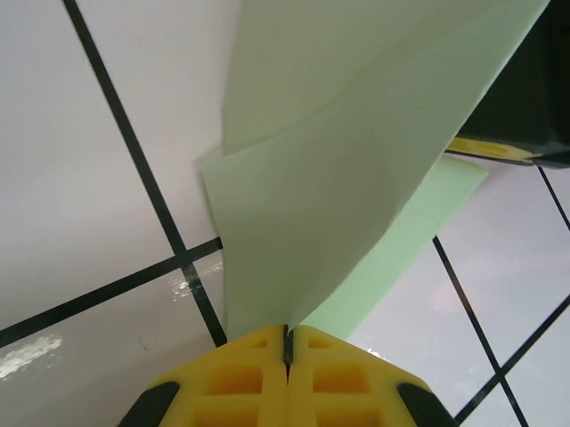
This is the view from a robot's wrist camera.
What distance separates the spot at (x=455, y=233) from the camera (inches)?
Roughly 6.2 inches from the viewpoint.
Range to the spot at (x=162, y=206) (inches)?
Looks like 4.3 inches.
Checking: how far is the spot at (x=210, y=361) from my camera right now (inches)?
Roughly 2.8 inches.
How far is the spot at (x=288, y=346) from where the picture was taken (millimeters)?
The spot at (x=288, y=346) sits about 78 millimeters away.
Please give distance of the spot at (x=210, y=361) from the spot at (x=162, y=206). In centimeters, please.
5.4 centimeters or so.
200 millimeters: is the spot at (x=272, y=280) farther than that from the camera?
No
